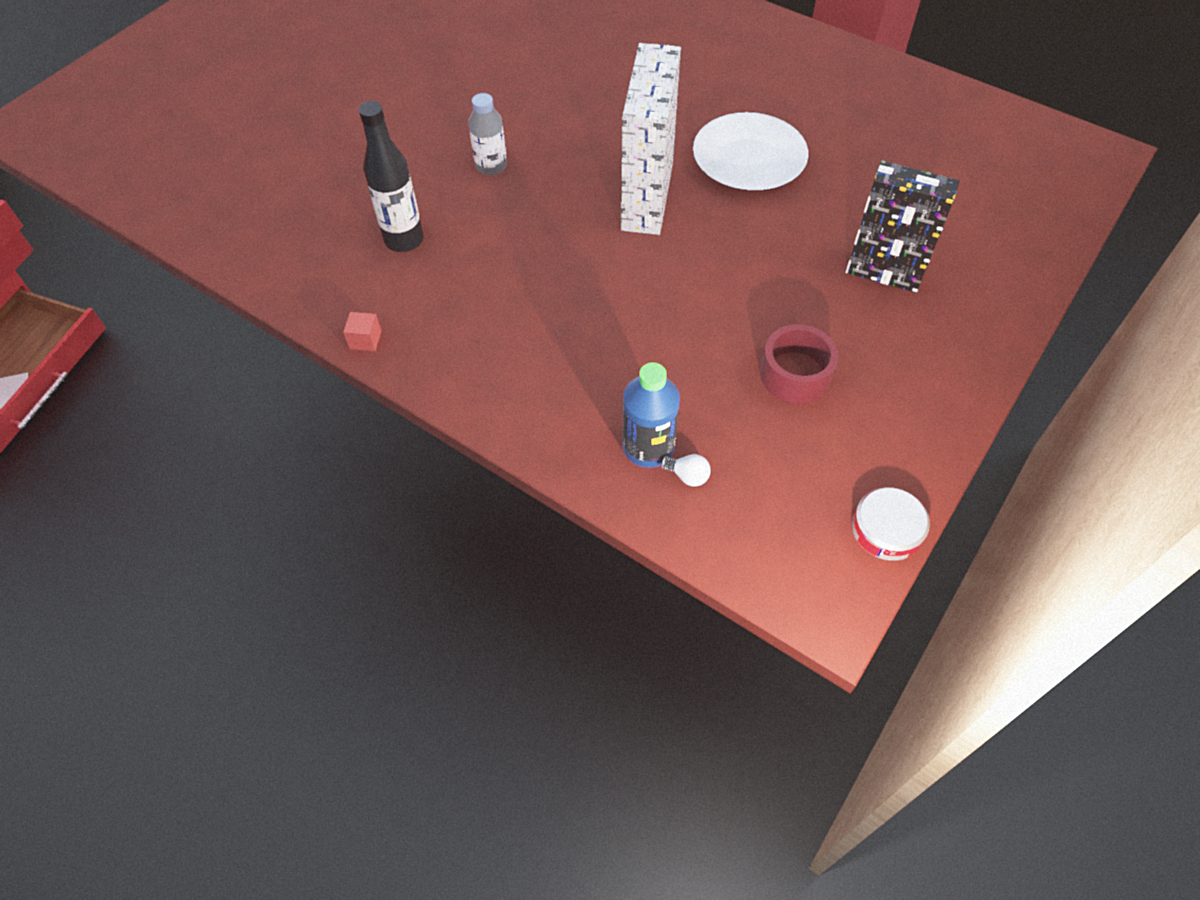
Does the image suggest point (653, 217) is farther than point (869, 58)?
No

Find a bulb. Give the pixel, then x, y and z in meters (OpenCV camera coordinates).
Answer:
(689, 468), at (0.109, 0.023, 1.148)

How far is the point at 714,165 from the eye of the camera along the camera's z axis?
1478 mm

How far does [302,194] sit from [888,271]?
0.89 metres

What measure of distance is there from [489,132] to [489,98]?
0.158 feet

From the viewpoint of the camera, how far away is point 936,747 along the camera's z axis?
1.06m

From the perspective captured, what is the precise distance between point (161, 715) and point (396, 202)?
116.9cm

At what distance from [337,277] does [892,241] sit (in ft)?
2.59

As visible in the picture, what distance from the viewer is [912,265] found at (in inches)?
51.36

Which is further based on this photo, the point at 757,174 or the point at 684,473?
the point at 757,174

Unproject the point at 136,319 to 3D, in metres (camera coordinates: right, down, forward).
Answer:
(-1.178, -0.332, 2.388)

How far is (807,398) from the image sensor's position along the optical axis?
1.23 m

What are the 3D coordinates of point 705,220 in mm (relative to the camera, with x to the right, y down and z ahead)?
(160, -348, 1424)

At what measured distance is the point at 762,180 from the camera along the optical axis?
57.62 inches

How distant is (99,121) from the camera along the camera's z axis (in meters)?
1.56

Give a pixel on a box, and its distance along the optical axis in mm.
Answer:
(649,137), 1261 mm

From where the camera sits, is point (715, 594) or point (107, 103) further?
point (107, 103)

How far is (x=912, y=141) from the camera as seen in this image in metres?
1.51

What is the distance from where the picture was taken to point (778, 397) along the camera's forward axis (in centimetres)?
124.5
